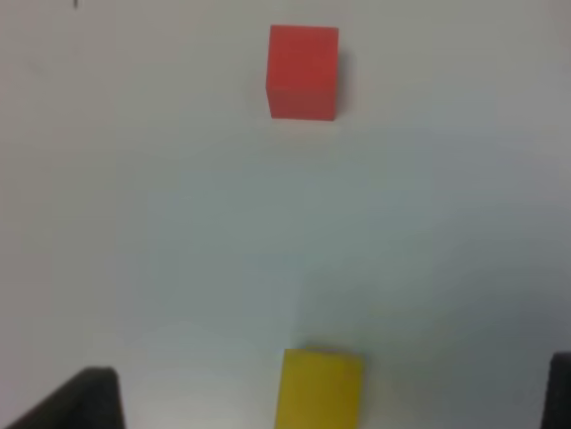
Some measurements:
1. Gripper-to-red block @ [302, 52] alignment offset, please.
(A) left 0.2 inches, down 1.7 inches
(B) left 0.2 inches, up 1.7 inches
(B)
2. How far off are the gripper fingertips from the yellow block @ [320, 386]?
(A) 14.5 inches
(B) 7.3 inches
(B)
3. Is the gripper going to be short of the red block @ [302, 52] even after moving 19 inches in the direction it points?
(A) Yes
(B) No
(B)
